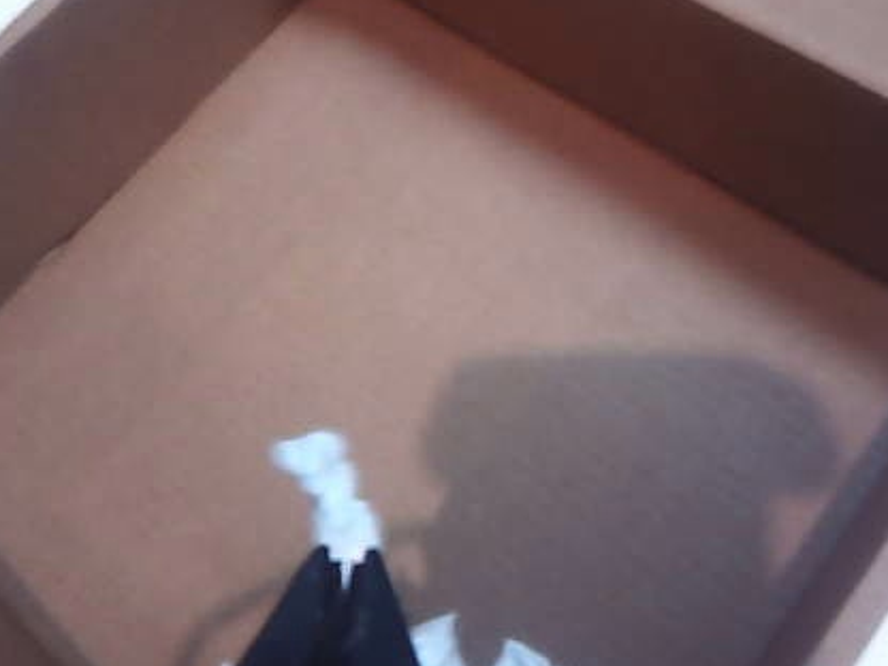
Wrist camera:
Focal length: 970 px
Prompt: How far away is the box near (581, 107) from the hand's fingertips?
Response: 17 cm

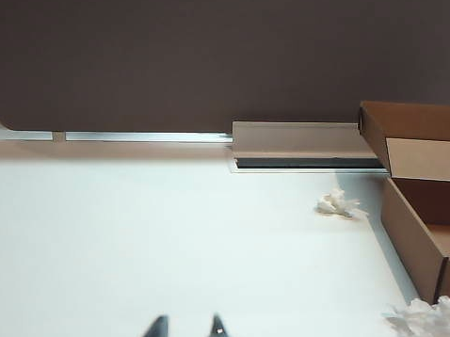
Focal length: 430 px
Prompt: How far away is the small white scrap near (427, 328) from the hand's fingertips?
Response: 32 cm

